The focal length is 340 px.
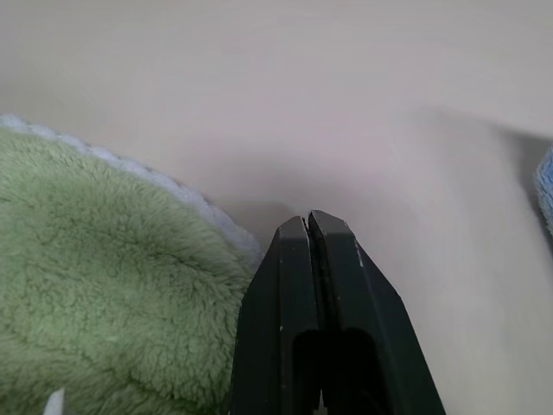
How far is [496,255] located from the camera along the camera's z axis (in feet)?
0.360

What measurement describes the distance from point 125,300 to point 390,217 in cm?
8.3

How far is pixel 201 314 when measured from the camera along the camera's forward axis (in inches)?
3.14

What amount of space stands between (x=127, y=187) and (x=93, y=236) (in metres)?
0.017

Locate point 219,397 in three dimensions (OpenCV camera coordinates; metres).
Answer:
(-0.011, 0.039, 0.069)

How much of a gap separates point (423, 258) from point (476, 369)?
3.3cm

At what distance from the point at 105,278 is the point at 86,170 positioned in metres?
0.034

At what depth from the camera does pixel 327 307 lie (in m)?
0.064

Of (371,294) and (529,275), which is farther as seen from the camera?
(529,275)

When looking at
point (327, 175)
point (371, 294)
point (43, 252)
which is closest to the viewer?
point (371, 294)

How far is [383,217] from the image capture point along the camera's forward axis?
0.370ft

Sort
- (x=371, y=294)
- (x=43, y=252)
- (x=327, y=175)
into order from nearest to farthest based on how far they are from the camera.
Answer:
(x=371, y=294), (x=43, y=252), (x=327, y=175)

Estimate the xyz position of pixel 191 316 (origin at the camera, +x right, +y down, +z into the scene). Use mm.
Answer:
(-19, 26, 79)

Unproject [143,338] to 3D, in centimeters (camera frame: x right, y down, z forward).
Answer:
(-3.0, 3.0, 7.7)

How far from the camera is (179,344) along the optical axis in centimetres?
7.5

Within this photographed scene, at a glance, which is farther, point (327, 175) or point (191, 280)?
point (327, 175)

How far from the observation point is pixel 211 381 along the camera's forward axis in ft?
0.232

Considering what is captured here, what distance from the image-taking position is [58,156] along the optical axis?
10.0cm

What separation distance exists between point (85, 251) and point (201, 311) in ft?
0.115

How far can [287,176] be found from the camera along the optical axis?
0.365ft

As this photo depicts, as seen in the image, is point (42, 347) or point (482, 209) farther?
point (482, 209)

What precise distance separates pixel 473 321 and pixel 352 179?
0.186 ft

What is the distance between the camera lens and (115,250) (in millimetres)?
89
